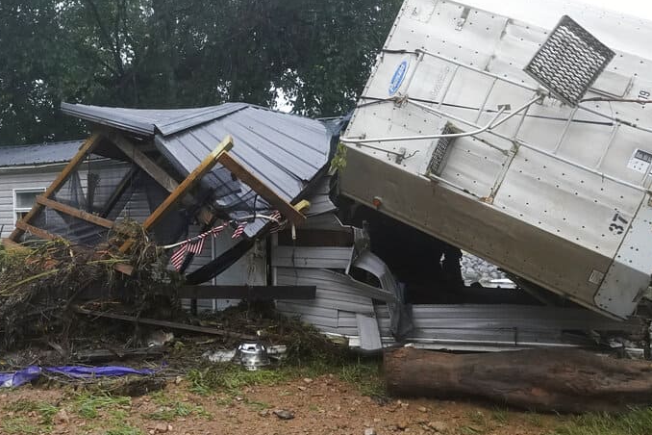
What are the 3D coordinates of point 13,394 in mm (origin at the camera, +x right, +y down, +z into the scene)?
(-2733, 1540, 5415)

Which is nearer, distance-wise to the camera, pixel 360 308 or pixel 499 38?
pixel 499 38

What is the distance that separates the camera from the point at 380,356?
257 inches

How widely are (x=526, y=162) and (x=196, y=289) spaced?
3849 mm

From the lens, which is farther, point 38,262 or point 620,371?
point 38,262

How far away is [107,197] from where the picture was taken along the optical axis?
25.9 ft

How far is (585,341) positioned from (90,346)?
16.5ft

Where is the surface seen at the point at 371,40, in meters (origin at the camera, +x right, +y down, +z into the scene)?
(1.13, -4.38, 14.91)

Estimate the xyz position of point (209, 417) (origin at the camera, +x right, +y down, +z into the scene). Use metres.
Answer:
(-0.94, 1.60, 4.99)

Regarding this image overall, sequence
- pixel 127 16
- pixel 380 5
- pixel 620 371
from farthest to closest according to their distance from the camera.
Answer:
1. pixel 127 16
2. pixel 380 5
3. pixel 620 371

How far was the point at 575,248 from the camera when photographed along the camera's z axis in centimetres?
471

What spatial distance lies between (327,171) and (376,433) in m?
3.38

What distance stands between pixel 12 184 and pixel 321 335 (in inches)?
242

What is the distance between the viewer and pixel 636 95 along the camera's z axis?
186 inches

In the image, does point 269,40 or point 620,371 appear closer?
point 620,371

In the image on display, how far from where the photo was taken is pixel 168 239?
22.6ft

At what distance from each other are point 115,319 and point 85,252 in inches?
31.7

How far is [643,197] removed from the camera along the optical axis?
15.0 ft

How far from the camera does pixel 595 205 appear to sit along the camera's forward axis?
4684mm

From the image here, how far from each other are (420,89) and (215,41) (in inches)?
468

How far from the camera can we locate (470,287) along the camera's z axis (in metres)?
9.27

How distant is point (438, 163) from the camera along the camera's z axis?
16.9 ft

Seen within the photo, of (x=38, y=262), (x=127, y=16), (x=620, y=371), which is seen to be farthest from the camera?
(x=127, y=16)
